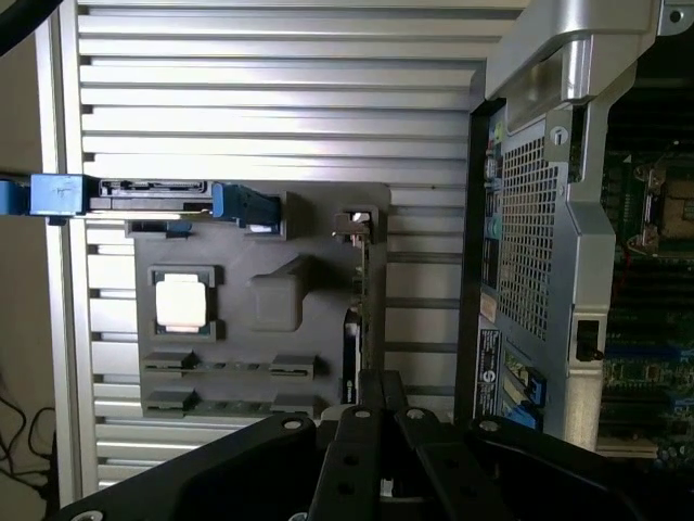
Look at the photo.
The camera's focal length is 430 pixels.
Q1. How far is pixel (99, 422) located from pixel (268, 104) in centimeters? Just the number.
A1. 33.1

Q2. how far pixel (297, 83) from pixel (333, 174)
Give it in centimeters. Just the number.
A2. 8.1

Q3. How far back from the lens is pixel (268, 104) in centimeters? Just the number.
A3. 36.0

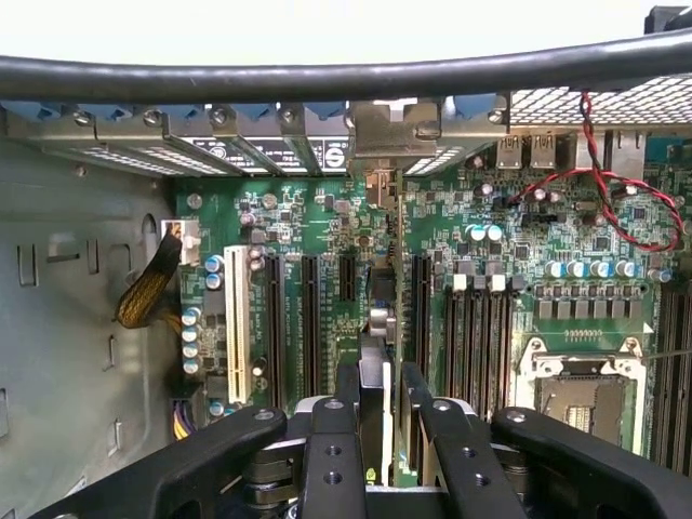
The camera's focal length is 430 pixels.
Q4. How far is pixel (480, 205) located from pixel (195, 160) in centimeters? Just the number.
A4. 15.1

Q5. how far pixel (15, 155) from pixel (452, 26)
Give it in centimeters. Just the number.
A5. 13.1

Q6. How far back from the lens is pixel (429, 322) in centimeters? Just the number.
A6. 23.9

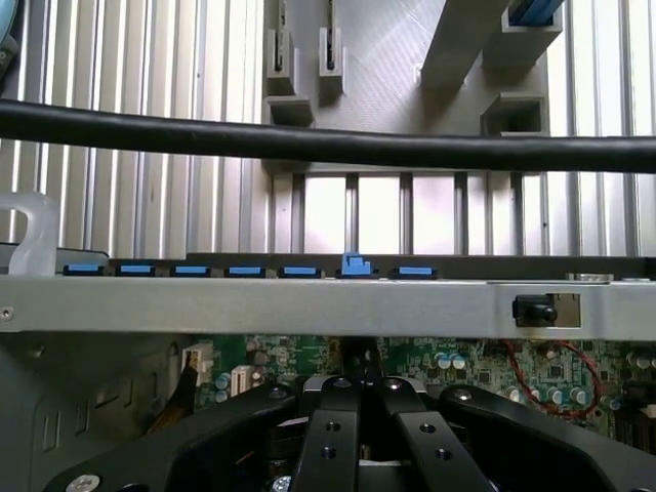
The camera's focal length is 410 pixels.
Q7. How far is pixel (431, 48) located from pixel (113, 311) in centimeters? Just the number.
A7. 23.6

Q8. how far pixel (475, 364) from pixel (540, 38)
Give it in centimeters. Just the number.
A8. 21.5

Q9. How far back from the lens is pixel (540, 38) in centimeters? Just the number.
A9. 25.6

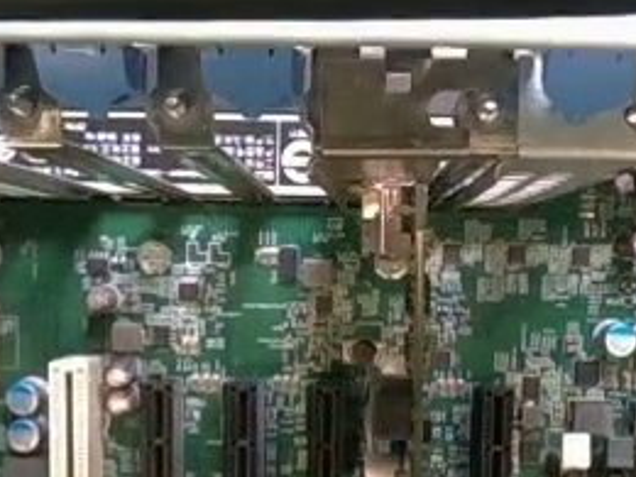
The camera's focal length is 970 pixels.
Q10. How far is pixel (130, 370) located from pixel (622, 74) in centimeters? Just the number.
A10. 15.2

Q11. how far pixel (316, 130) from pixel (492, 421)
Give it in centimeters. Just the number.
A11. 12.3

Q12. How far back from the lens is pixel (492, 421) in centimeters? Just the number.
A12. 22.9

